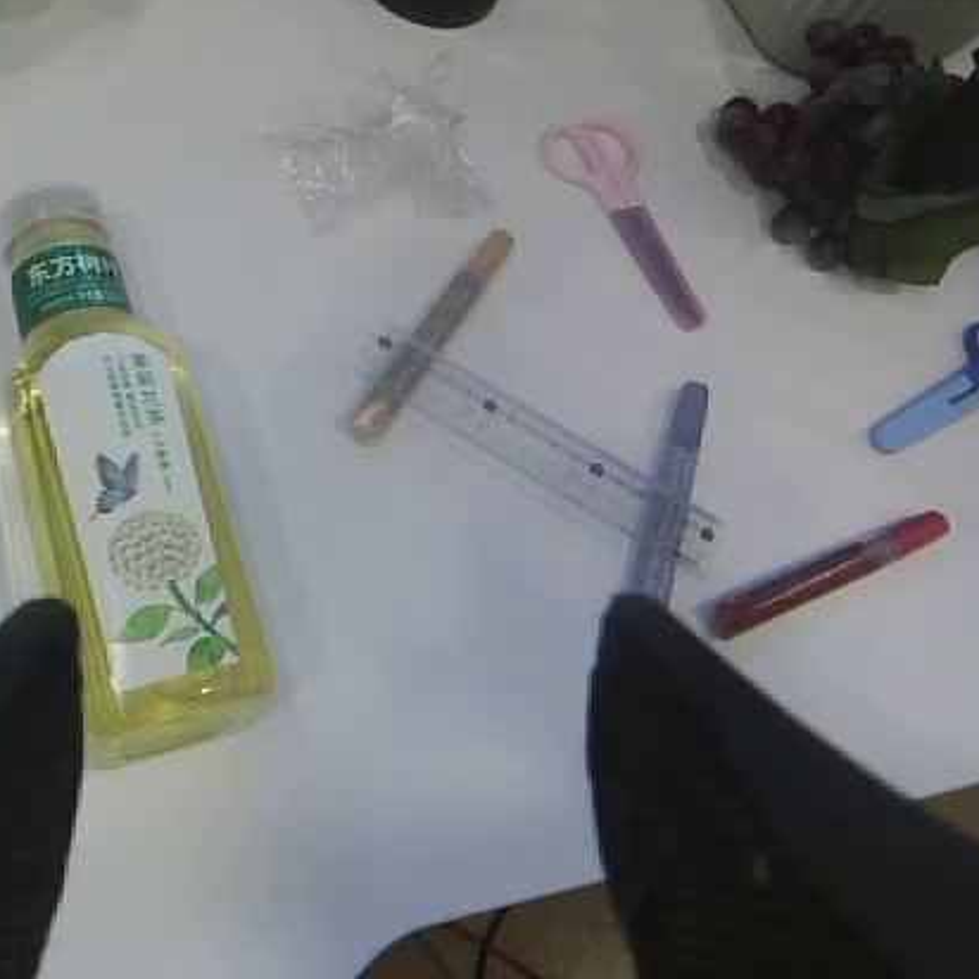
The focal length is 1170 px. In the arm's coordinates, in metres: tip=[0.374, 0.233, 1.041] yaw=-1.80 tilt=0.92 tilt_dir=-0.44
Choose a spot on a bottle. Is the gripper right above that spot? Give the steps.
Bottle: at (119, 516)
Spot straight below the gripper: (82, 923)
Gap right in the image ≈ -0.006 m (as if seen from straight overhead; perspective puts the point's pixel right of the landing spot)
Gap up in the image ≈ 0.109 m
Image right, in the arm's axes = (cos(yaw), sin(yaw)) = (cos(-1.80), sin(-1.80)) = (-0.227, -0.974)
Image up, in the arm's axes = (-sin(yaw), cos(yaw)) = (0.974, -0.227)
Move = gap right × image right + gap up × image up = -0.006 × (-0.227, -0.974) + 0.109 × (0.974, -0.227) = (0.108, -0.019) m
Goal = tip + move = (0.374, 0.233) + (0.108, -0.019) = (0.482, 0.214) m
Distance to move = √(0.108² + (-0.019)²) = 0.110 m
Lined up (within 0.02 m)? 0.110 ≥ 0.02, so no
